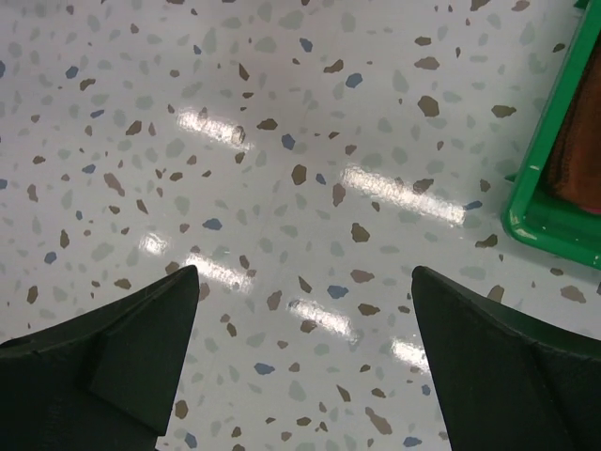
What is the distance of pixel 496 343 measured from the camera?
8.4 centimetres

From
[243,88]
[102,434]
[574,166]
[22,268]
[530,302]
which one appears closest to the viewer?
[102,434]

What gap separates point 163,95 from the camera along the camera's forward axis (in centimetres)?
36.6

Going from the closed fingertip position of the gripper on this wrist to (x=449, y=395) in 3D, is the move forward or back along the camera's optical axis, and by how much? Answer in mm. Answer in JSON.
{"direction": "back", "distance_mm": 39}

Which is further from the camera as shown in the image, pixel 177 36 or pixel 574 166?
pixel 177 36

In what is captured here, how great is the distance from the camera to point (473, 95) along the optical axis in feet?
1.043

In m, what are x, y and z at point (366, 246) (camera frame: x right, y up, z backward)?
(0.053, -0.014, -0.334)

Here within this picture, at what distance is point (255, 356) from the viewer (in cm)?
35.1

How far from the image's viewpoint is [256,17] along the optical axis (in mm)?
349

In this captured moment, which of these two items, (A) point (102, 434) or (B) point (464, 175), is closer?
(A) point (102, 434)

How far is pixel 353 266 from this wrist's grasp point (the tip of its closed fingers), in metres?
0.192

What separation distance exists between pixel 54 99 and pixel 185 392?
1.096 feet

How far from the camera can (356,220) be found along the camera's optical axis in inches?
13.20

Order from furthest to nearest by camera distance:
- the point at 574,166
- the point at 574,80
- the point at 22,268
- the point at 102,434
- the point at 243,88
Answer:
the point at 22,268 → the point at 243,88 → the point at 574,166 → the point at 574,80 → the point at 102,434

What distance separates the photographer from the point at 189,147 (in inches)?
14.23

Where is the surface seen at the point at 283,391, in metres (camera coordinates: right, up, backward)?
(-0.023, -0.151, -0.347)

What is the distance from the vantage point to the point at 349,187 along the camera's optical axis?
1.103 ft

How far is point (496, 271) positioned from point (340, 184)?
0.155 m

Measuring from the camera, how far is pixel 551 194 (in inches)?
11.64

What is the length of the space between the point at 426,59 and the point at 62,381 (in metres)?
0.348

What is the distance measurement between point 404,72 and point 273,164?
0.470ft

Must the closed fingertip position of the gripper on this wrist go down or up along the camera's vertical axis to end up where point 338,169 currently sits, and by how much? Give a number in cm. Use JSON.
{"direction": "up", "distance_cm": 7.4}

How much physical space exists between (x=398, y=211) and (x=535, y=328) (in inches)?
9.84

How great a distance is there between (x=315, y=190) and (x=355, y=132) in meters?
0.064

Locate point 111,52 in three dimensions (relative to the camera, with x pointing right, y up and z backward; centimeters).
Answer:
(-20.2, 18.4, -37.5)

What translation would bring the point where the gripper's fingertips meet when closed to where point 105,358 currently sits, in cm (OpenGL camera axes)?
(-4.3, -1.0, 6.8)

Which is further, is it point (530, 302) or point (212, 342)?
point (212, 342)
